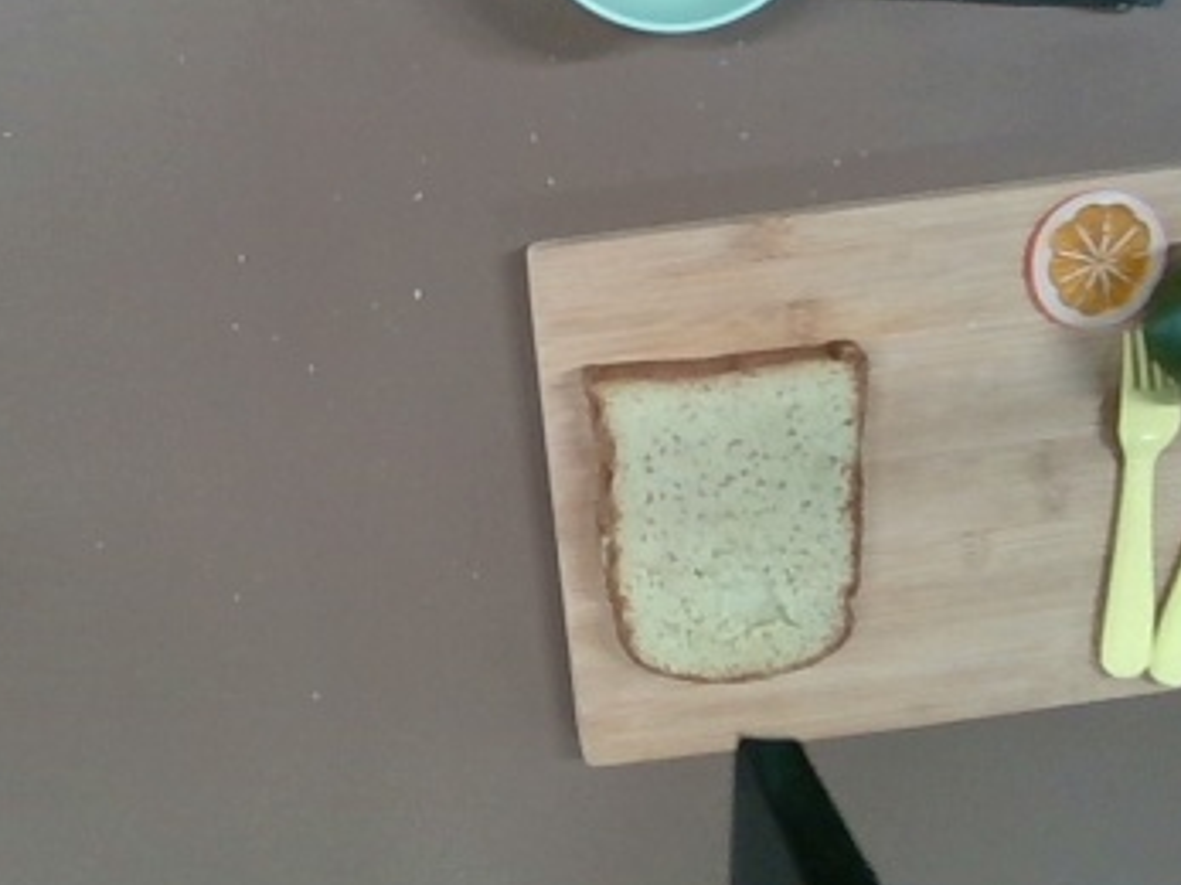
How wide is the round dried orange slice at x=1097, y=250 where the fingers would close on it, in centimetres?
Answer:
I'd put it at 5.5 cm.
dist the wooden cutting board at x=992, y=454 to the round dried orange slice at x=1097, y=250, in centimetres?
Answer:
Somewhere around 9.6 cm.
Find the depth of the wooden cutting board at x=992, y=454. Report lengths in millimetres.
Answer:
559 mm.
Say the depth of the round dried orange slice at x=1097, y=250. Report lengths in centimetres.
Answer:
53.5 cm, roughly.
